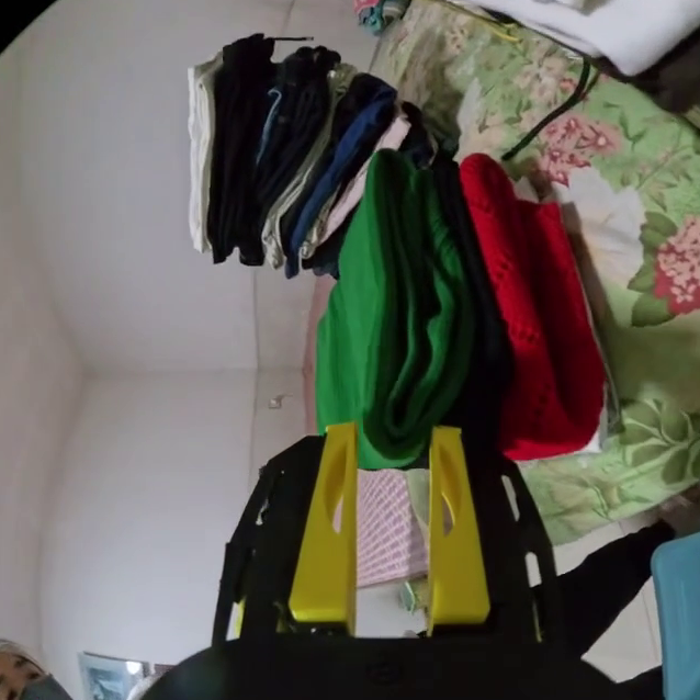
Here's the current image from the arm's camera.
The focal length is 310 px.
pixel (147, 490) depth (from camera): 159 cm
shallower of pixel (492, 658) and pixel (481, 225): pixel (492, 658)
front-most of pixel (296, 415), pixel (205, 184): pixel (205, 184)
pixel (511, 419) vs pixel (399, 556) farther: pixel (399, 556)
